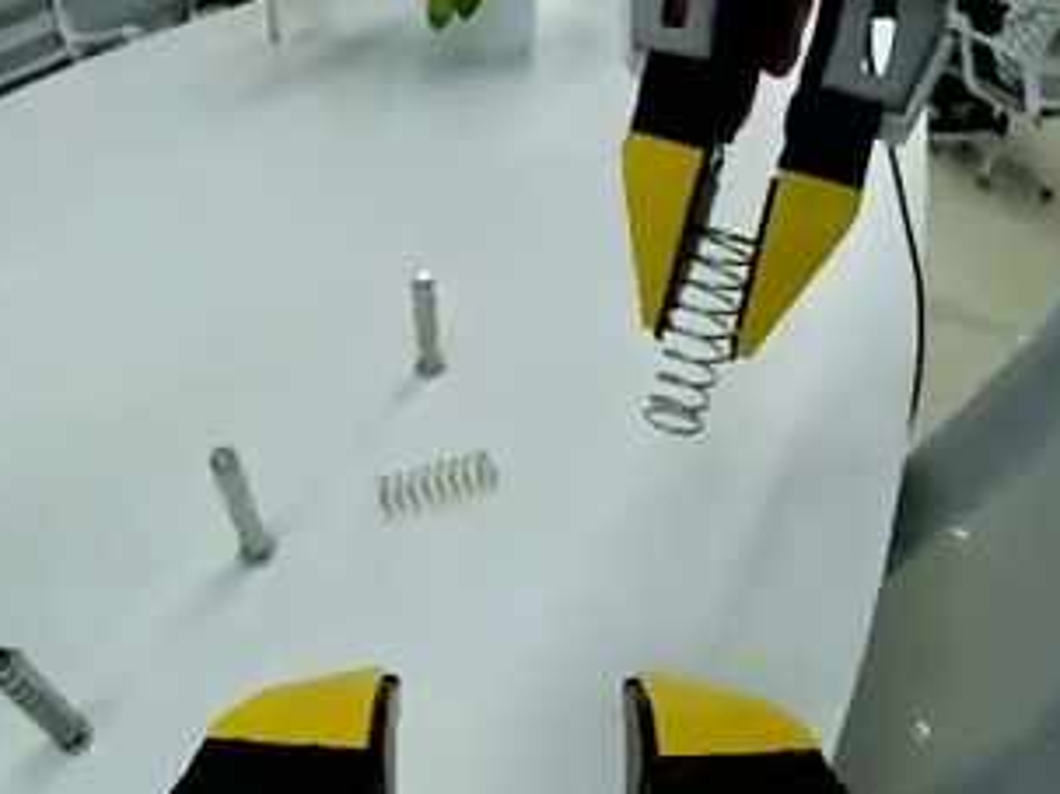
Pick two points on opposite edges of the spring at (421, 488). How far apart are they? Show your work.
True span ~ 5.3 cm
Opposite edges: (379, 500), (493, 468)
Span in pixels = sqrt((493 - 379)**2 + (500 - 468)**2) = 118 px
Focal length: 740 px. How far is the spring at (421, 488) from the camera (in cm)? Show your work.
Depth = focal length * true span / span in pixels = 740 * 5.3 / 118 = 33.2 cm
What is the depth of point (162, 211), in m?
0.538
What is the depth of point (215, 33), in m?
1.054
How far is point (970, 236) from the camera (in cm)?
224.2
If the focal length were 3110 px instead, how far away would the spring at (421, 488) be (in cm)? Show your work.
Depth = focal length * true span / span in pixels = 3110 * 5.3 / 118 = 139.7 cm
